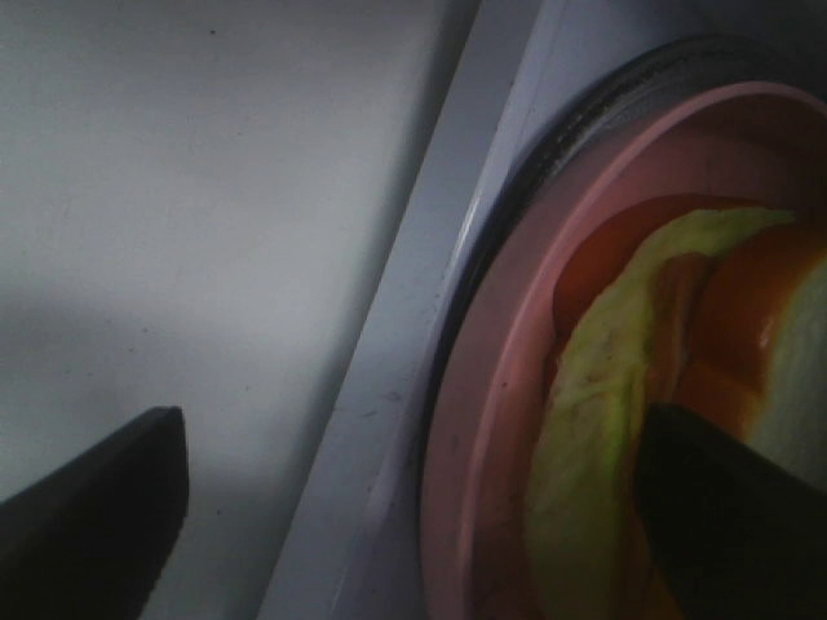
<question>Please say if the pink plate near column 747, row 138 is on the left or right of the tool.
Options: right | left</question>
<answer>right</answer>
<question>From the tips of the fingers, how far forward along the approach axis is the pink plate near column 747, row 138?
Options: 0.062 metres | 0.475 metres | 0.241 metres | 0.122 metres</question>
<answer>0.122 metres</answer>
